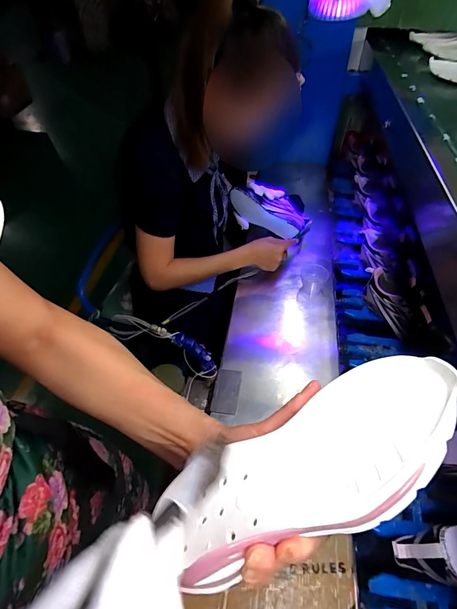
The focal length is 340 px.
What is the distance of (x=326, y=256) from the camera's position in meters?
0.867

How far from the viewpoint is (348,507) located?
213 millimetres

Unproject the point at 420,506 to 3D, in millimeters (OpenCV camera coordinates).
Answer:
(306, 316, 534)

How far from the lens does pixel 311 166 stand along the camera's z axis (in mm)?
1142

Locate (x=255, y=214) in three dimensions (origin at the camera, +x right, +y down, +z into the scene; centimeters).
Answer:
(7.6, -24.3, 87.2)

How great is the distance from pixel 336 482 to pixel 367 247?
73.3 cm

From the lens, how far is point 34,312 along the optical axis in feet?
1.095

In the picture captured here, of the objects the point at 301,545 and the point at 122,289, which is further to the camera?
the point at 122,289

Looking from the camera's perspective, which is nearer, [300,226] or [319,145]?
[300,226]

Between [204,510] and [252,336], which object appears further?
[252,336]

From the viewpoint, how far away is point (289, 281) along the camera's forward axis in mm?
793

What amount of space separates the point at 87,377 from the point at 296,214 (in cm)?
69.8

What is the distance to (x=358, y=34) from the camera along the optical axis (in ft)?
3.116

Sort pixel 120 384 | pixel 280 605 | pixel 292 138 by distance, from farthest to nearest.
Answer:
pixel 292 138
pixel 280 605
pixel 120 384

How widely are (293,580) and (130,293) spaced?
84.4cm

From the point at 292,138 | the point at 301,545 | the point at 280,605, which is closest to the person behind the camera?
the point at 301,545

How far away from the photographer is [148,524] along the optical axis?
0.197 metres

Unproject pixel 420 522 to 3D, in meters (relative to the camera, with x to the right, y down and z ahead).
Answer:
(0.301, 0.335, 0.527)

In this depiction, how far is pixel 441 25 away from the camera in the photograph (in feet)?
2.861

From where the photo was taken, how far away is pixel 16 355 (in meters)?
0.343

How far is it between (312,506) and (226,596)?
34.5cm

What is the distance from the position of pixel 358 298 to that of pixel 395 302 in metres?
0.100

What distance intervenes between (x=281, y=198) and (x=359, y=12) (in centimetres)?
42.1
